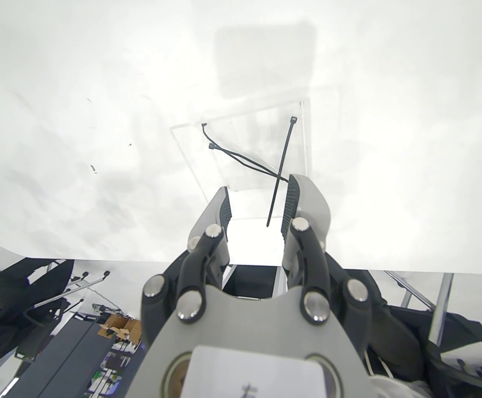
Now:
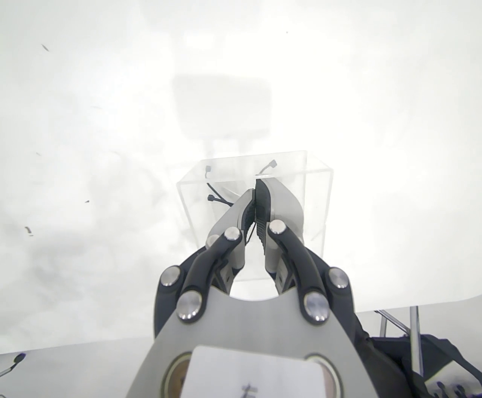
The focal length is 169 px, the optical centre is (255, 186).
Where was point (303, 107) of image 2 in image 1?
[325, 32]
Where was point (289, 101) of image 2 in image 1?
[307, 25]
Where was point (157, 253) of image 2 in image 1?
[186, 194]
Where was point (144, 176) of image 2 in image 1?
[170, 121]
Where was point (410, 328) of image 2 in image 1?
[435, 305]
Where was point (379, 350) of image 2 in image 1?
[395, 318]
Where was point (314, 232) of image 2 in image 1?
[330, 184]
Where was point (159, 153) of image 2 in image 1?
[180, 97]
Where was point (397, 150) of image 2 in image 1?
[442, 85]
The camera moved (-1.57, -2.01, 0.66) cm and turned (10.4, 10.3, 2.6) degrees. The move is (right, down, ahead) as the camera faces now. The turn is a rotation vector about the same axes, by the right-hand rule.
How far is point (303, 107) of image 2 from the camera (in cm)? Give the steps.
Same point in image 1: (325, 32)
Lens distortion: small
With the camera's turn undone = (325, 32) rotated by (-10.4, -10.3, -2.6) degrees = (280, 84)
Shift in x = 280 - 303 = -23 px
Pixels from centre = 280 - 255 = 25 px
Depth = (focal length × move right - pixels from centre × move ahead) / shift = (169 × (-1.57) - 25 × 0.66) / (-23) = (-265.33 - 16.5) / (-23) = -281.83 / (-23) = 12.3 cm
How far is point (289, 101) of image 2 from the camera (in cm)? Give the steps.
Same point in image 1: (307, 25)
Lens distortion: small
With the camera's turn undone = (307, 25) rotated by (-10.4, -10.3, -2.6) degrees = (265, 78)
Shift in x = 265 - 289 = -24 px
Pixels from centre = 265 - 255 = 10 px
Depth = (focal length × move right - pixels from centre × move ahead) / shift = (169 × (-1.57) - 10 × 0.66) / (-24) = (-265.33 - 6.6) / (-24) = -271.93 / (-24) = 11.3 cm
